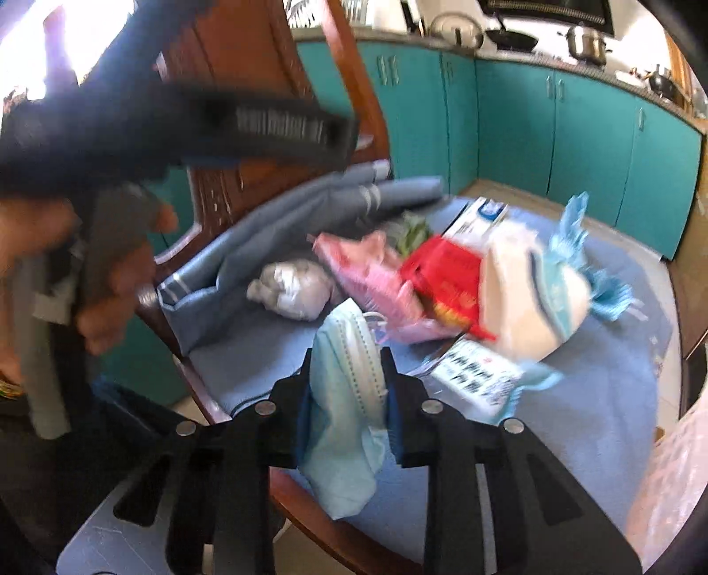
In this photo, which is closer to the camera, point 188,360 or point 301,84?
point 188,360

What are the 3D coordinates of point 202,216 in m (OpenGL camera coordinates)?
(-0.137, 0.065, -0.218)

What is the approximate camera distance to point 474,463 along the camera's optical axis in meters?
0.050

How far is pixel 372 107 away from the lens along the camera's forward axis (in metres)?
0.341

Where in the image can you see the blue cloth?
(589, 398)

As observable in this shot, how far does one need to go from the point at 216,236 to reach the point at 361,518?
0.816 ft

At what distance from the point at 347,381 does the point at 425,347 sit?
0.407 feet

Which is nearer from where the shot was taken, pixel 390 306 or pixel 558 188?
pixel 390 306

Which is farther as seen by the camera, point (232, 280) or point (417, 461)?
point (232, 280)

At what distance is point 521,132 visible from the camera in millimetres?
996

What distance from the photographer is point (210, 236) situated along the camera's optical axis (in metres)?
0.224

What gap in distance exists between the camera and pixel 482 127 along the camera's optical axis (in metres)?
1.135

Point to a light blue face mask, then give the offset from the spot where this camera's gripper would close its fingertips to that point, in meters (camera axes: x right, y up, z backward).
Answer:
(345,398), offset (-0.003, -0.001, 0.044)

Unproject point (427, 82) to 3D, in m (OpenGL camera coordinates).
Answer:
(0.283, 0.764, -0.773)

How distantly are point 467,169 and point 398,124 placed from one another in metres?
0.639

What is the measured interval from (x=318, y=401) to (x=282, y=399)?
0.042 feet

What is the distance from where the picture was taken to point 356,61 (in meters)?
0.295

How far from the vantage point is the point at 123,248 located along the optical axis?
0.253 ft

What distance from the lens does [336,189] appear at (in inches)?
11.67
